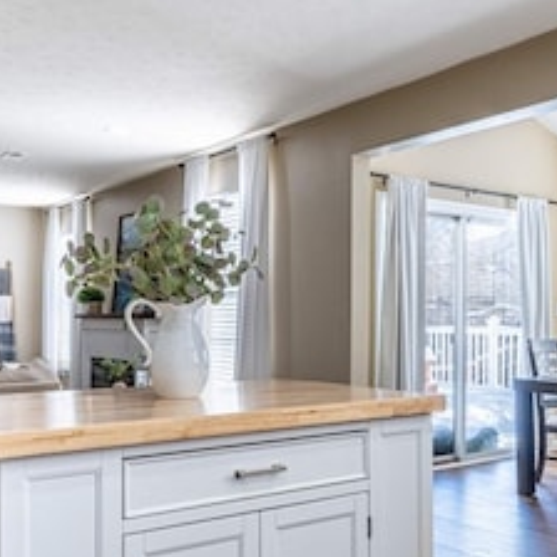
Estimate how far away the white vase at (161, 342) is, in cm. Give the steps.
Edges: (168, 302), (168, 398)
Physical size ≈ 28.1 cm
Apparent size = 398 − 302 = 96 px
Focal length ≈ 770 px
Distance from the camera = focal length × physical size ÷ apparent size = 770 × 28.1 ÷ 96 = 225.4 cm
